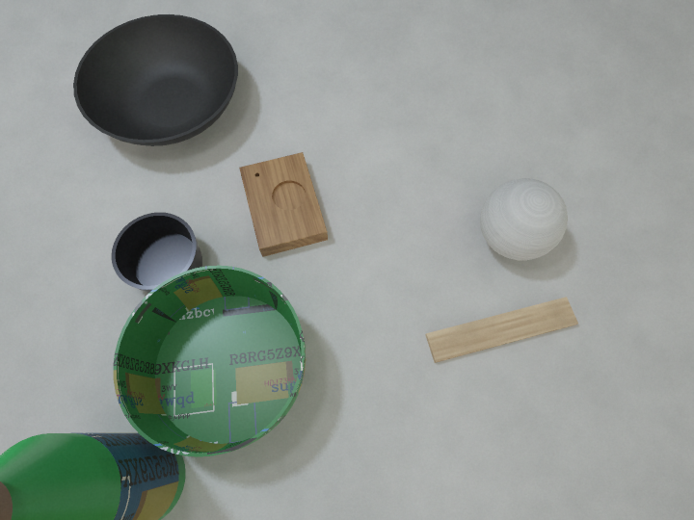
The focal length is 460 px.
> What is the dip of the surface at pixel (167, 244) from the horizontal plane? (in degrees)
0
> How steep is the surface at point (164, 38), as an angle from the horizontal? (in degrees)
54
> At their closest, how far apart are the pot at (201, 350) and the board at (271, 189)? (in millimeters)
35
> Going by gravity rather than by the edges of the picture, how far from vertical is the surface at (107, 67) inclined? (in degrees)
37
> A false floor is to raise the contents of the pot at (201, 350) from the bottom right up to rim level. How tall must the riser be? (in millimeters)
55
